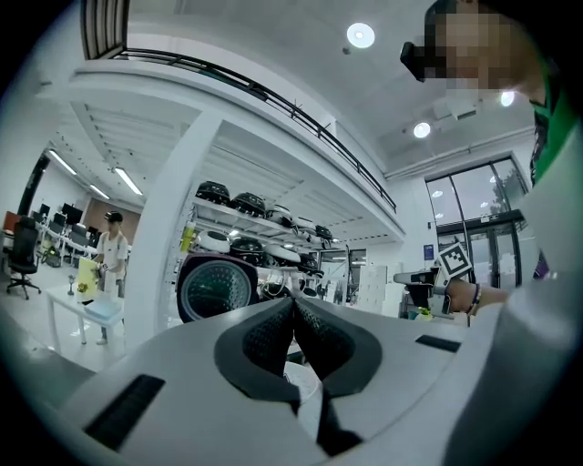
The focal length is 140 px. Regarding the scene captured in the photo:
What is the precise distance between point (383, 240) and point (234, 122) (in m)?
5.28

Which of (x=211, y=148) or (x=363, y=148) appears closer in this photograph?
(x=211, y=148)

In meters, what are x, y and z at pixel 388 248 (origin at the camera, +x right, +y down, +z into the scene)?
(3.375, 0.606, 4.277)

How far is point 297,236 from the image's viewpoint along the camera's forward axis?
4.593 ft

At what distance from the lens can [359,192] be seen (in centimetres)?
220.9

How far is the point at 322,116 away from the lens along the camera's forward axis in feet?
10.39

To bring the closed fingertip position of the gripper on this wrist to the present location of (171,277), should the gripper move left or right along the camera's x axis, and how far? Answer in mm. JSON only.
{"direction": "left", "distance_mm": 853}

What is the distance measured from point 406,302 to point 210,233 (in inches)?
189.91

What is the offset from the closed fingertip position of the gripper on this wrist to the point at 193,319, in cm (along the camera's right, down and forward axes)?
(-32.8, 23.1, 23.2)

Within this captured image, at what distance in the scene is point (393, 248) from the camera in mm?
4152

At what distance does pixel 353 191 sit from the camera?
6.895 ft

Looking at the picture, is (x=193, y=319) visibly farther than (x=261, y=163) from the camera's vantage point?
No

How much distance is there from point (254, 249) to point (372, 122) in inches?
199.03

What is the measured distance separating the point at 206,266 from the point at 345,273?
189.7 centimetres

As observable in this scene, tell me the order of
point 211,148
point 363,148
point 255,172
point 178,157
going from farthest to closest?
1. point 363,148
2. point 255,172
3. point 211,148
4. point 178,157

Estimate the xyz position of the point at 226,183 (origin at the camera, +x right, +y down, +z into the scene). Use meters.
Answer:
(-1.352, -0.989, 2.559)

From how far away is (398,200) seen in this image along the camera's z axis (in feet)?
14.28

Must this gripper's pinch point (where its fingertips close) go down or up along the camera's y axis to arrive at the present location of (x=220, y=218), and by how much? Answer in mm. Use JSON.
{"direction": "up", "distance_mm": 194}

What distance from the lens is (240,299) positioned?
1.494 ft

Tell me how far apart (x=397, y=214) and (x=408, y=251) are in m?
1.43

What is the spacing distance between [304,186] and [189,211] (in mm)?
1830

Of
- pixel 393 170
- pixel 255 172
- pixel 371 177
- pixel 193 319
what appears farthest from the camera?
pixel 393 170

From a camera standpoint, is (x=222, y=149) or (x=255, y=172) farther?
(x=255, y=172)

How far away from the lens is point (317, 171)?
163.9cm

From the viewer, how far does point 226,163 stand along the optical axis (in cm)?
199.2

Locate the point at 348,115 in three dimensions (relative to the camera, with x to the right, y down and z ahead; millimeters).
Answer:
(1564, -3296, 3032)

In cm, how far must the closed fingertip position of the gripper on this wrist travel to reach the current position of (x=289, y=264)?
123.5
